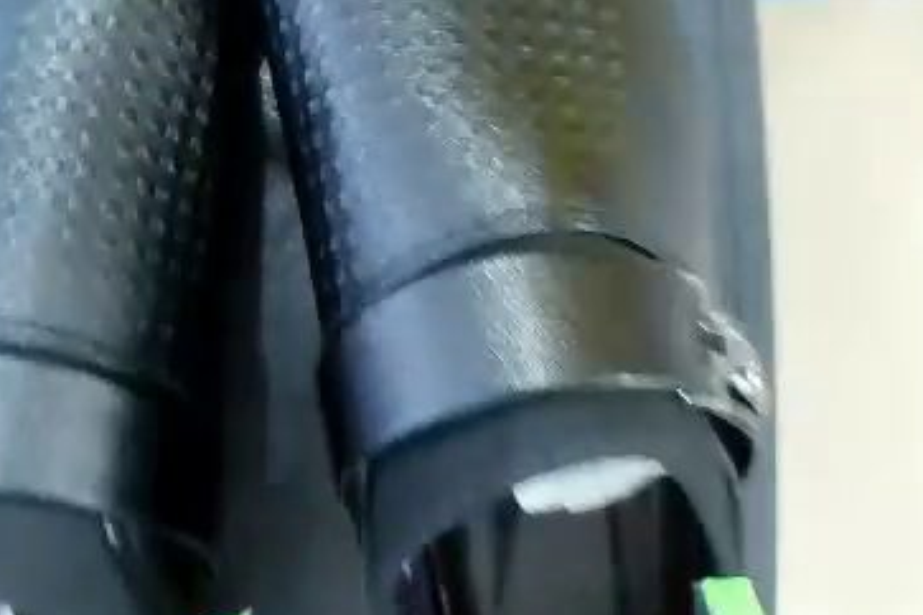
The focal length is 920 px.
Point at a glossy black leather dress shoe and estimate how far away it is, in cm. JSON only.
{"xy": [540, 385], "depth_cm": 12.9}
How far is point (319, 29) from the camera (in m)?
0.150
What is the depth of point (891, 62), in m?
0.305
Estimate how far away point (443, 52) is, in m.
0.142
